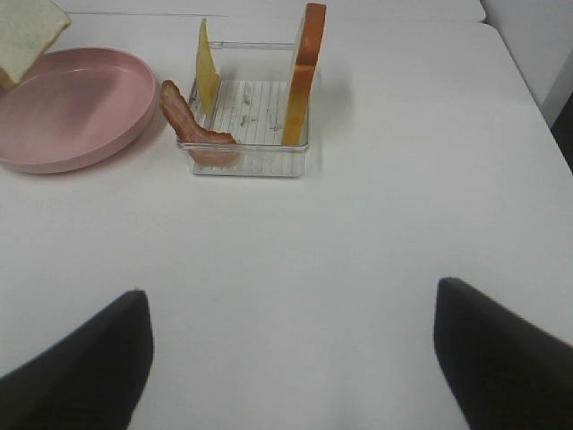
How far does the hand have to reach forward to get level with the thick bread slice located at x=309, y=39?
A. 25 centimetres B. 12 centimetres C. 35 centimetres D. 17 centimetres
Answer: C. 35 centimetres
Could you tell me the side and height adjustment to line the gripper up with the thick bread slice located at x=309, y=39?
A. 3 centimetres left, 6 centimetres down B. 3 centimetres right, 6 centimetres up C. 3 centimetres left, 6 centimetres up D. 3 centimetres right, 6 centimetres down
Answer: B. 3 centimetres right, 6 centimetres up
How far do I shift left or right to line up with the bacon strip located at x=175, y=109?
A. 10 centimetres left B. 10 centimetres right
Answer: A. 10 centimetres left
What is the projected distance from the fingertips to the bacon strip located at x=175, y=109 along the approach direction?
A. 60 centimetres B. 11 centimetres C. 19 centimetres D. 34 centimetres
Answer: D. 34 centimetres
